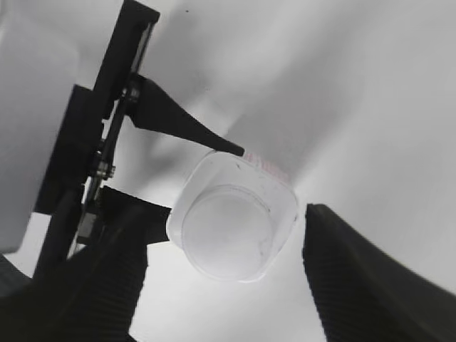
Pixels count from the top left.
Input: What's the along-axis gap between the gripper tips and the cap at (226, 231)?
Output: That'd be 23 mm.
